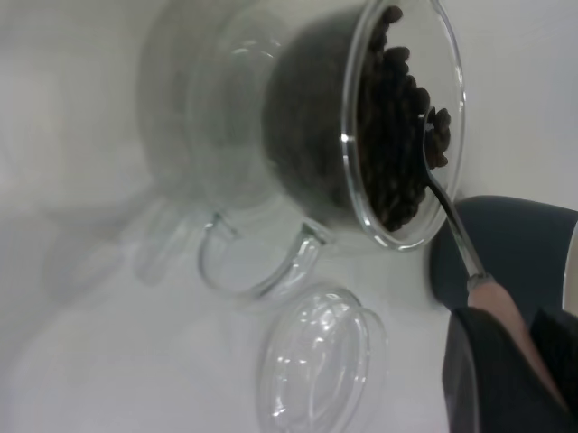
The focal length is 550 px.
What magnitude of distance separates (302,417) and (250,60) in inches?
7.19

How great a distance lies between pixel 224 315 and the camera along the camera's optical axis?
23.9 cm

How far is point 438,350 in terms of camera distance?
0.431 metres

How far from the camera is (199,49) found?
0.705ft

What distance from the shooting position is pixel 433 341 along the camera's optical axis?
0.423m

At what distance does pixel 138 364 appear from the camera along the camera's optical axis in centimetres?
20.5

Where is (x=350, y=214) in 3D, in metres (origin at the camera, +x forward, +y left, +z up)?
(0.177, -0.018, 0.003)

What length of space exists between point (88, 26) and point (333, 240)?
0.548 feet

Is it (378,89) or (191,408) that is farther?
(191,408)

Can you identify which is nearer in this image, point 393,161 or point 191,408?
point 393,161

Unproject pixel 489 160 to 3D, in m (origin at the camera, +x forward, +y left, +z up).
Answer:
(0.482, -0.168, 0.055)

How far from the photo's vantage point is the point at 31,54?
6.47 inches

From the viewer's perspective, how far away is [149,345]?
0.208 m

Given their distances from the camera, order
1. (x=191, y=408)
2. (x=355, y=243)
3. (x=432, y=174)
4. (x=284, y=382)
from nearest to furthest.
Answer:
(x=432, y=174), (x=191, y=408), (x=284, y=382), (x=355, y=243)

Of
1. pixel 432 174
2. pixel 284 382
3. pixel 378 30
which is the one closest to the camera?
pixel 378 30

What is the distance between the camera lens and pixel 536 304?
0.353 m

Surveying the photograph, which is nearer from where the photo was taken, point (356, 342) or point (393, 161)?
point (393, 161)

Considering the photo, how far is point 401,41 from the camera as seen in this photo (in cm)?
19.4

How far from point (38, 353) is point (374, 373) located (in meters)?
0.227

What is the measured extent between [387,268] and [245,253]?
13.7 cm

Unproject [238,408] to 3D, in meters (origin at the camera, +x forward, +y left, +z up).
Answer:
(0.252, 0.026, -0.084)

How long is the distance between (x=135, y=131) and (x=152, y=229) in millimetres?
36

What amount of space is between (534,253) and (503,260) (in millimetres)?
19
